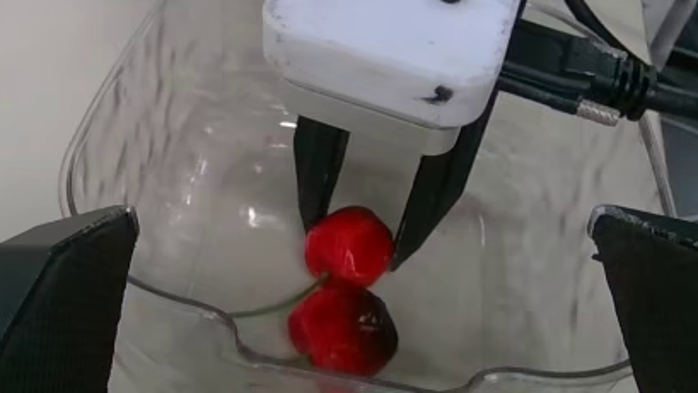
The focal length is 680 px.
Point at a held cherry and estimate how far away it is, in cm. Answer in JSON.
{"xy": [349, 241], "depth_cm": 21.5}
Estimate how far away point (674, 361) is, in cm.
8.0
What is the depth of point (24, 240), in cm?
8.0
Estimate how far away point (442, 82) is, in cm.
11.8
